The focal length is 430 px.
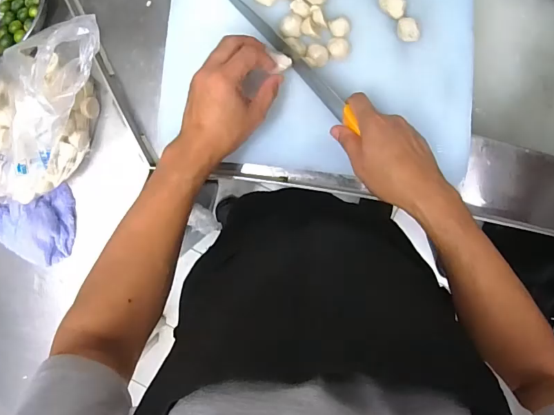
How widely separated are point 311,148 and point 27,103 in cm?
32.3

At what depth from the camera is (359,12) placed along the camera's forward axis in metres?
0.483

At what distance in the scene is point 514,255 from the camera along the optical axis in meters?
0.575

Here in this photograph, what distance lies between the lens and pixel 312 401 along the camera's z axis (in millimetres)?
184

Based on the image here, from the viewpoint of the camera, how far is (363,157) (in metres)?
0.414

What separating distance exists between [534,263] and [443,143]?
0.898 ft

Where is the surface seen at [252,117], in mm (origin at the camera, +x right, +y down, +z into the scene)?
(-25, -96, 445)

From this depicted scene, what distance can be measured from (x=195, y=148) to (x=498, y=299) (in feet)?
1.075

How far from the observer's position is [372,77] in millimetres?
488

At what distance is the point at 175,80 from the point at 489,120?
624 mm

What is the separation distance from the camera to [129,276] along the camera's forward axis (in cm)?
37.2

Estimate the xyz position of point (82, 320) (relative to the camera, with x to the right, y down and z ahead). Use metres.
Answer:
(-0.174, 0.100, 0.342)

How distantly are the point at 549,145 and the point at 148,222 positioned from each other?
0.799 metres

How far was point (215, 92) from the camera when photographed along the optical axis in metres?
0.413

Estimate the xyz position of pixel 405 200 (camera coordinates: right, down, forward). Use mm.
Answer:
(118, -8, 377)

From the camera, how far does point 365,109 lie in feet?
1.386

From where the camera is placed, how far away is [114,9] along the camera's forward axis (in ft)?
1.729
